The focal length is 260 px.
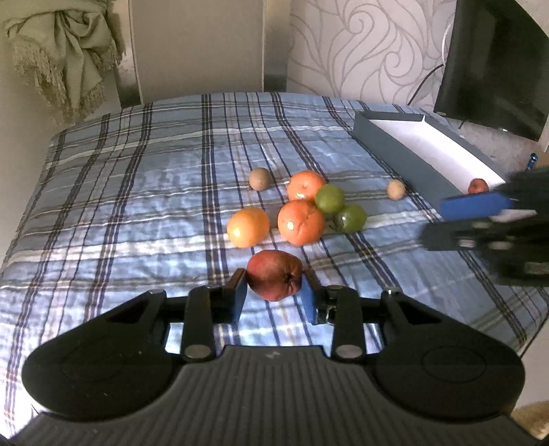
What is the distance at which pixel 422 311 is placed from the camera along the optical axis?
0.245 feet

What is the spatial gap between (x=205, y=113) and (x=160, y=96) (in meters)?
0.199

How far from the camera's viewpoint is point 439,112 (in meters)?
0.603

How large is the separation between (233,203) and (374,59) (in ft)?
1.961

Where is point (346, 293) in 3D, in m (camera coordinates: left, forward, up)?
(-0.029, 0.096, -0.031)

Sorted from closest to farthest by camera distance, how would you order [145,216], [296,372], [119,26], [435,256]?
[296,372], [435,256], [145,216], [119,26]

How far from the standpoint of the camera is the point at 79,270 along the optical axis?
0.184m

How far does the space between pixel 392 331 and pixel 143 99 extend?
62.4 centimetres

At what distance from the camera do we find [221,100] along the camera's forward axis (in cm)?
41.7

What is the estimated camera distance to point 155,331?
0.226 feet

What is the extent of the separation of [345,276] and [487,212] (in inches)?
4.87

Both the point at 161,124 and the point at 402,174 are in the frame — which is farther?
the point at 161,124

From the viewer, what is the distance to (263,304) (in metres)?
0.171

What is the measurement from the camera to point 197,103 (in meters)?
0.406

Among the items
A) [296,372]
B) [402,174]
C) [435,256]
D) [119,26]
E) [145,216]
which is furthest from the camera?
[119,26]

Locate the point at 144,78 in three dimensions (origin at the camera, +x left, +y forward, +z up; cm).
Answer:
(29.1, 46.2, 31.0)

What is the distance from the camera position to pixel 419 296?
17.1 centimetres

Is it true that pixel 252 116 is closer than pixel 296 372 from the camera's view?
No

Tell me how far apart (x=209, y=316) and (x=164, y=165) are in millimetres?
278

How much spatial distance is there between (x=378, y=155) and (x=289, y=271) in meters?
0.272

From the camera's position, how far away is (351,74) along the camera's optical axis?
1.934 feet

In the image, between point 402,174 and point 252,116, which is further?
point 252,116

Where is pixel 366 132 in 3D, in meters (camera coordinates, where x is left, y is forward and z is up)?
(-0.139, 0.353, 0.125)
